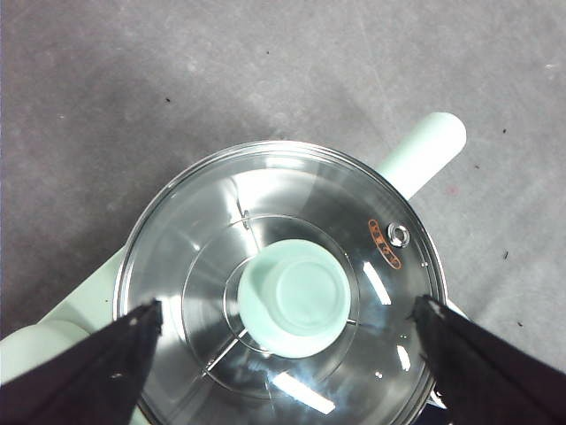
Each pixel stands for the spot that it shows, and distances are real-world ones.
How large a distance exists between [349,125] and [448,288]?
173mm

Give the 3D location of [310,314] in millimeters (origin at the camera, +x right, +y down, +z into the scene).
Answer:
(8, 38, 150)

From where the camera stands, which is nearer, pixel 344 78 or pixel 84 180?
pixel 84 180

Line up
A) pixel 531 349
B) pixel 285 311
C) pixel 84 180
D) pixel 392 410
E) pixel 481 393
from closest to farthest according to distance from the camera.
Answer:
pixel 481 393 < pixel 285 311 < pixel 392 410 < pixel 84 180 < pixel 531 349

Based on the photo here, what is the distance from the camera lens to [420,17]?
418mm

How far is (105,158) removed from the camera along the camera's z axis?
334 millimetres

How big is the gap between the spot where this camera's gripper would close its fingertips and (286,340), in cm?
4.7

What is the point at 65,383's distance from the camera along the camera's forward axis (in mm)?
79

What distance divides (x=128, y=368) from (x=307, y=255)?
0.08 m

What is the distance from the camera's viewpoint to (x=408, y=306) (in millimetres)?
205

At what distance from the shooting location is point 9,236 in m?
0.31

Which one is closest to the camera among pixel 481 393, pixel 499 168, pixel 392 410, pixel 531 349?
pixel 481 393

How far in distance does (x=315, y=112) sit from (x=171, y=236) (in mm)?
221

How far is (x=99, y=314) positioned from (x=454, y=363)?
225 millimetres

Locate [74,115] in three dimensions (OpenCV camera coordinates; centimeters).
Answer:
(-18.0, -8.1, 33.7)

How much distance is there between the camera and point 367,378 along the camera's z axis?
0.675ft

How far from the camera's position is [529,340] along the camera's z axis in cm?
35.8

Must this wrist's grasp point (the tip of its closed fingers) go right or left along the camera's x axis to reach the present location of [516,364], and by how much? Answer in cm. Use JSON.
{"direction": "right", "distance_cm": 4.5}

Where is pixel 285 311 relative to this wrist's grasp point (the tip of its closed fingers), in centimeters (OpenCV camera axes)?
(-0.3, 0.7, 2.6)

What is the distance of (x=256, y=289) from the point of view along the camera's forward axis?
0.17 m

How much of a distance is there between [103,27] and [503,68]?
0.39 m

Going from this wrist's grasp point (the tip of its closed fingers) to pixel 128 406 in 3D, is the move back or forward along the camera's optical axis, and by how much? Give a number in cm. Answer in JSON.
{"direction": "back", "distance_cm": 2.0}

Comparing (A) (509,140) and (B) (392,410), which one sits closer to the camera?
(B) (392,410)

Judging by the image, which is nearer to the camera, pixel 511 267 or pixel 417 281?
pixel 417 281

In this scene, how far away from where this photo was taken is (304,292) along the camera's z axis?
0.493 ft

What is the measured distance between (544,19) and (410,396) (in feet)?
1.49

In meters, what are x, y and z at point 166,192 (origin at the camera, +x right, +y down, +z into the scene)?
(-0.058, -0.010, 0.191)
